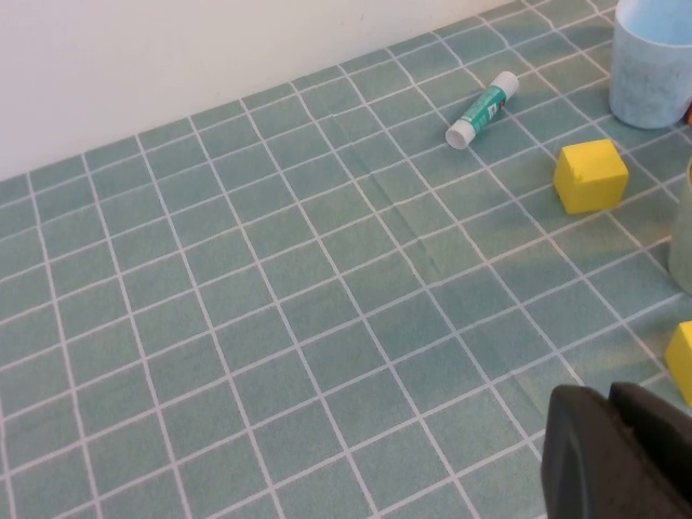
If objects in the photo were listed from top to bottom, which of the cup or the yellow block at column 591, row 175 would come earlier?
the cup

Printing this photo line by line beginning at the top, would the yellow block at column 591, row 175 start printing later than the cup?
yes

